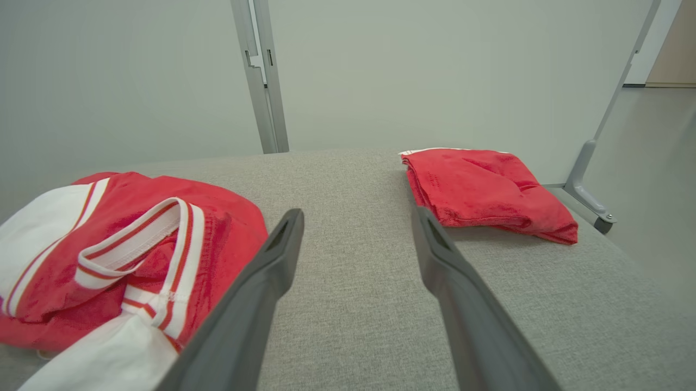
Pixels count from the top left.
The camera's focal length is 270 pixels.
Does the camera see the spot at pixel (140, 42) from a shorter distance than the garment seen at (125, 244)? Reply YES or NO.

NO

